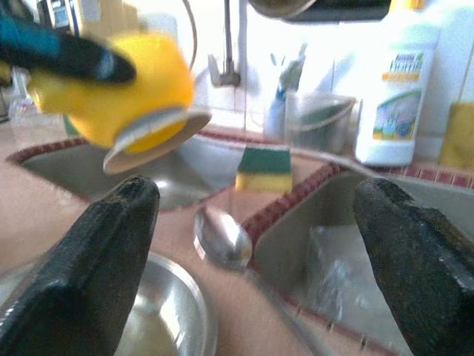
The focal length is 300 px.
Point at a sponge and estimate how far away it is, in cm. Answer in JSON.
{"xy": [264, 170], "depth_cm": 35.9}
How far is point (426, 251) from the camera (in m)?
0.065
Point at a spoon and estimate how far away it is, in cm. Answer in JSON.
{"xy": [223, 242], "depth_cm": 23.5}
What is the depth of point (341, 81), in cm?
52.4
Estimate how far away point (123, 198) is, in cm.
7.8
